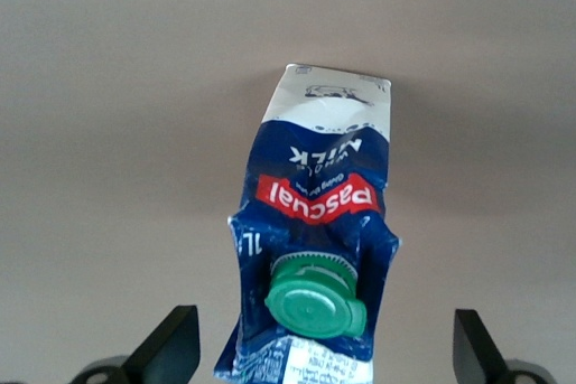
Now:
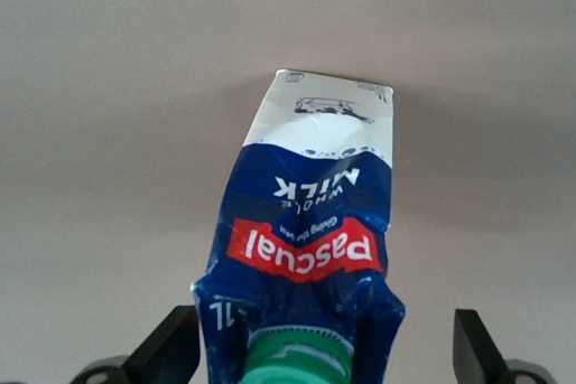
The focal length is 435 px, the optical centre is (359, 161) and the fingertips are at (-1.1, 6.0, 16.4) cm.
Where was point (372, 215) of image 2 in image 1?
[372, 175]
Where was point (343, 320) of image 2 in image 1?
[349, 250]
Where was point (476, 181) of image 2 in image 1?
[469, 168]
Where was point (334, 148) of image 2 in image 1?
[340, 125]
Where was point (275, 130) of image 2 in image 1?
[288, 110]
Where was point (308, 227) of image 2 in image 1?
[319, 184]
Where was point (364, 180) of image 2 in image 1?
[366, 148]
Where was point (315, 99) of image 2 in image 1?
[322, 86]
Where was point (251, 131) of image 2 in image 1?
[268, 111]
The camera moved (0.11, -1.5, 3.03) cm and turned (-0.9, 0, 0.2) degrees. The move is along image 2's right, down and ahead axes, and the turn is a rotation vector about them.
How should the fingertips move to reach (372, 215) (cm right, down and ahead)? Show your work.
Same point in image 1: (372, 175)
Lens distortion: small
Without the rotation = (372, 175) rotated by (0.9, 0, -0.2) degrees = (372, 168)
Parallax in y = 168 - 215 = -47 px
Pixels from centre = 168 - 161 = 7 px
Depth = (focal length · move down - pixels from centre · move ahead) / parallax = (435 · (-1.5) - 7 · 3.03) / (-47) = (-652.5 - 21.21) / (-47) = -673.71 / (-47) = 14.3 cm
Right of the camera = (x - centre x) · depth / focal length = (372 - 359) · 14.3 / 435 = 0.4 cm
Down from the camera = (y - centre y) · depth / focal length = (215 - 161) · 14.3 / 435 = 1.8 cm
From the fingertips = (right, down, depth) - fingertips = (0.4, 1.8, 14.3) - (-1.1, 6.0, 16.4) = (1.5, -4.2, -2.1) cm
Between the fingers? no
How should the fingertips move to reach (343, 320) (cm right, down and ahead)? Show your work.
Same point in image 1: (349, 250)
Lens distortion: small
Without the rotation = (349, 250) rotated by (0.9, 0, -0.2) degrees = (349, 243)
Parallax in y = 243 - 320 = -77 px
Pixels from centre = 243 - 161 = 82 px
Depth = (focal length · move down - pixels from centre · move ahead) / parallax = (435 · (-1.5) - 82 · 3.03) / (-77) = (-652.5 - 248.46) / (-77) = -900.96 / (-77) = 11.7 cm
Right of the camera = (x - centre x) · depth / focal length = (343 - 359) · 11.7 / 435 = -0.4 cm
Down from the camera = (y - centre y) · depth / focal length = (320 - 161) · 11.7 / 435 = 4.3 cm
From the fingertips = (right, down, depth) - fingertips = (-0.4, 4.3, 11.7) - (-1.1, 6.0, 16.4) = (0.7, -1.7, -4.7) cm
Between the fingers? no
